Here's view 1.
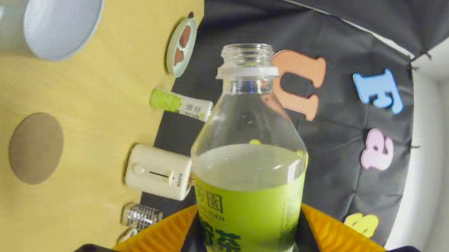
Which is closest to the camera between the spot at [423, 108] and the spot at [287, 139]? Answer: The spot at [287, 139].
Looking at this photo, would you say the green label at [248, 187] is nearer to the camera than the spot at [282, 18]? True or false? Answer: True.
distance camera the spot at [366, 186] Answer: 910 mm.
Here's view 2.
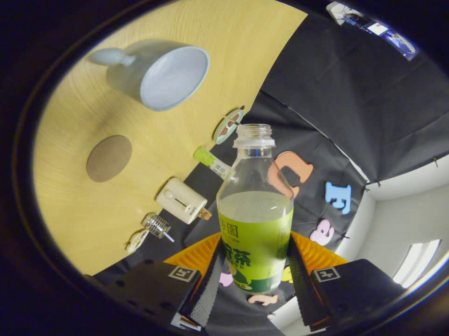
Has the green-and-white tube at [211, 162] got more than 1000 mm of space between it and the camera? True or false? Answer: False.
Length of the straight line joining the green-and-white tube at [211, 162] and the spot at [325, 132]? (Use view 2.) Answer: 915 mm.
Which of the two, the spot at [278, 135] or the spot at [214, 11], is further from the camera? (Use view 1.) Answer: The spot at [214, 11].
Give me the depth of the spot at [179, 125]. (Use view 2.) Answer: 428 mm.
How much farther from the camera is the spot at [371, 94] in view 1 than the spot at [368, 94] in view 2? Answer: 482 mm.
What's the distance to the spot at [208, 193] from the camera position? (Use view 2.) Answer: 805 mm.
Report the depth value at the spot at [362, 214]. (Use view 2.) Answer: 1081 mm.
